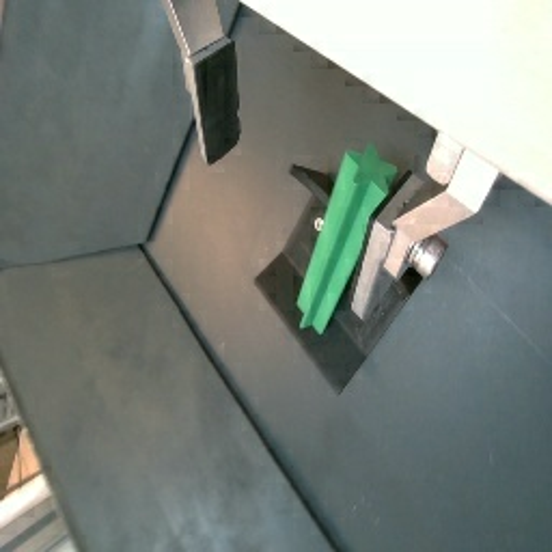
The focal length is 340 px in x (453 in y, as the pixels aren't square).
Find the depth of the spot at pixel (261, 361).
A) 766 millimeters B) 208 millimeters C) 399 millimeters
C) 399 millimeters
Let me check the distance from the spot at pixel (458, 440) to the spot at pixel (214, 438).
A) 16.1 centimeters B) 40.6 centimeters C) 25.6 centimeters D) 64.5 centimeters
C) 25.6 centimeters
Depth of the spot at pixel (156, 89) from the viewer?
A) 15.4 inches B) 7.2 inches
A) 15.4 inches
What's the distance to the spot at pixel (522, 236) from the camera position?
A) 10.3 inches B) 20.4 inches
A) 10.3 inches
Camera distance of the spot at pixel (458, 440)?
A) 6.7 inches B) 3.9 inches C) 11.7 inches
C) 11.7 inches
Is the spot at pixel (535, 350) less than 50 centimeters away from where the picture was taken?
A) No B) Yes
B) Yes
